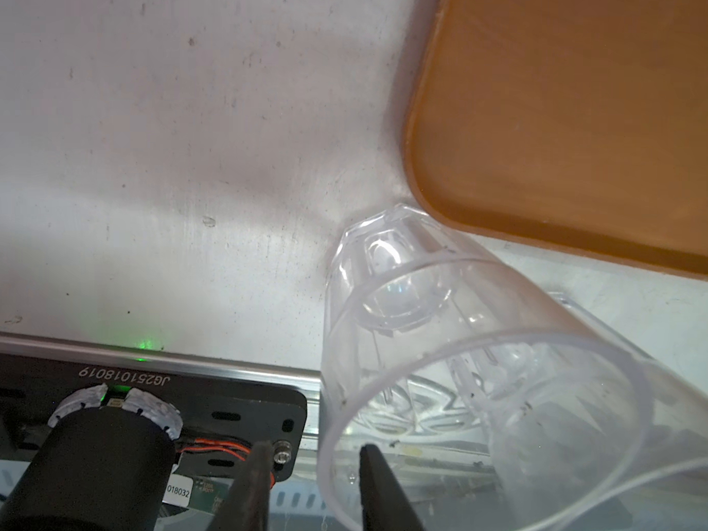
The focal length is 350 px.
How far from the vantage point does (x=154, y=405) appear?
0.170 m

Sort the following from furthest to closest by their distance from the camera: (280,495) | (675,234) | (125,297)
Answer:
(280,495), (675,234), (125,297)

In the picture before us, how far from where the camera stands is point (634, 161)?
156 mm

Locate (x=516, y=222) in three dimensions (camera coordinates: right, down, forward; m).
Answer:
(0.069, -0.017, 0.159)

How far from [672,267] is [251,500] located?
201mm

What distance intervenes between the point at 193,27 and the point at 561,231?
165 mm

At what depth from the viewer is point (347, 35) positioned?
120 millimetres

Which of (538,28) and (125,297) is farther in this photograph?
(125,297)

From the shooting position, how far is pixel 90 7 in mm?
104

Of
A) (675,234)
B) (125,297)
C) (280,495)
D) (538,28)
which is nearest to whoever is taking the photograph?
(538,28)

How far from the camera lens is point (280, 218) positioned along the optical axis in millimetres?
146

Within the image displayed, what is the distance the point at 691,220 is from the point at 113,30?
0.801 ft

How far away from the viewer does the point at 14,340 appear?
154 mm

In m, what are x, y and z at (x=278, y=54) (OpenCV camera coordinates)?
(-0.027, -0.069, 0.119)

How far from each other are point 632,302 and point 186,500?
27.2 cm

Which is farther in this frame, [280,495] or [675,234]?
[280,495]

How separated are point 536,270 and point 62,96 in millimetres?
211

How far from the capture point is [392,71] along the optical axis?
12.8 centimetres

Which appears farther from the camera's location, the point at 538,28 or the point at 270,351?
the point at 270,351

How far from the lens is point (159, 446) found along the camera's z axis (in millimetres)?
175

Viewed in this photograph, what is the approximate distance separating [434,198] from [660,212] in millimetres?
103

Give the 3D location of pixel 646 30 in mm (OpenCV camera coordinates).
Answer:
(98, -75, 133)

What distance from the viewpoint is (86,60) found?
110 mm
